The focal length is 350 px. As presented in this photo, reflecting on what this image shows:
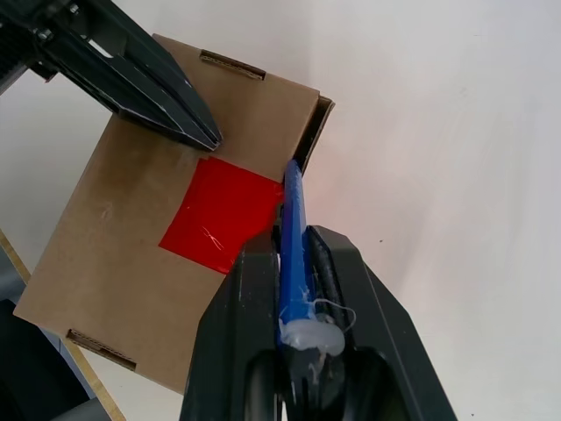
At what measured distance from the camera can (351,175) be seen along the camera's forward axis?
0.212m

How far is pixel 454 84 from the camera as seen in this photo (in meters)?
0.220

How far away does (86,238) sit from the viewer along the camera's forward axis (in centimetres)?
13.4

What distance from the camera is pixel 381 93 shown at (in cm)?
22.1

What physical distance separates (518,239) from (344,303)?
19.0 cm

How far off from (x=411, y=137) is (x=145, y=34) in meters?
0.160

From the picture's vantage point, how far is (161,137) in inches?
5.69

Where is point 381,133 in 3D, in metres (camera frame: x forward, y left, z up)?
(0.217, -0.066, 0.048)

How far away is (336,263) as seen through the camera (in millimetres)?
71

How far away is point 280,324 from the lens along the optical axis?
0.062 m

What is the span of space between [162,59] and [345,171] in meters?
0.123

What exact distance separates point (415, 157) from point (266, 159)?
0.378 feet

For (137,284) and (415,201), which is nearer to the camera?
(137,284)

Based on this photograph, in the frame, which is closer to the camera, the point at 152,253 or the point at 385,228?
the point at 152,253

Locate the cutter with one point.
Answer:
(293, 229)

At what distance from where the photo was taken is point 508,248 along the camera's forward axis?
0.662ft

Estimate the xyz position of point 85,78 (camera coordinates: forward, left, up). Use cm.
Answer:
(12.2, 6.8, 4.7)
